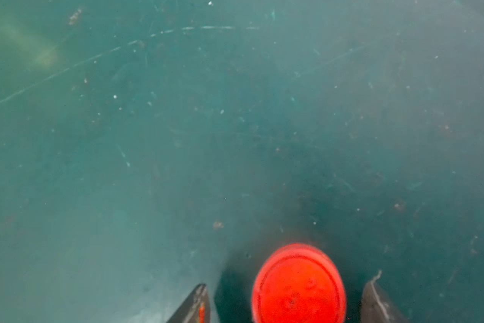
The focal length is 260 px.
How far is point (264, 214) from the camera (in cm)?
11.1
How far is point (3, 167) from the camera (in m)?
0.125
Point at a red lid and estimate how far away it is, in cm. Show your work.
Position in the image: (299, 300)
Edge pixels: (251, 301), (345, 301)
Apparent span = 345 − 251 = 94 px
True span ≈ 3.2 cm
Depth = focal length × true span ÷ apparent span = 260 × 3.2 ÷ 94 = 8.9 cm
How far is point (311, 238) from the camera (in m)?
0.107
